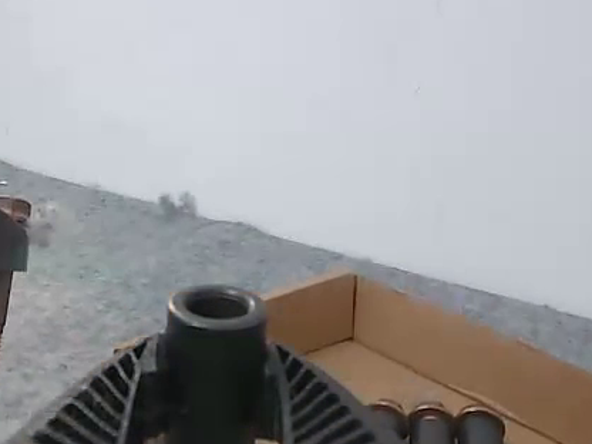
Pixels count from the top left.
Q: Estimate the camera's range to the black sleeve at (212, 380). Use centimeters.
A: 11.0 centimeters.
Q: What is the distance between the camera and the spot at pixel (545, 67) (centimeters)?
A: 39.4 centimeters.
Q: distance from camera to the white wall at (352, 53) (centimeters)?
A: 44.6 centimeters.
Q: The spot at pixel (98, 32) closer than 20 centimeters to the lens? (yes/no)
A: No.
Q: Please tell me whether the spot at pixel (357, 325) or the spot at pixel (585, 441) is farther from the camera.
A: The spot at pixel (357, 325).
Q: distance from the white wall at (352, 53) to the black sleeve at (212, 380) (centimeters)?
A: 36.9 centimeters.
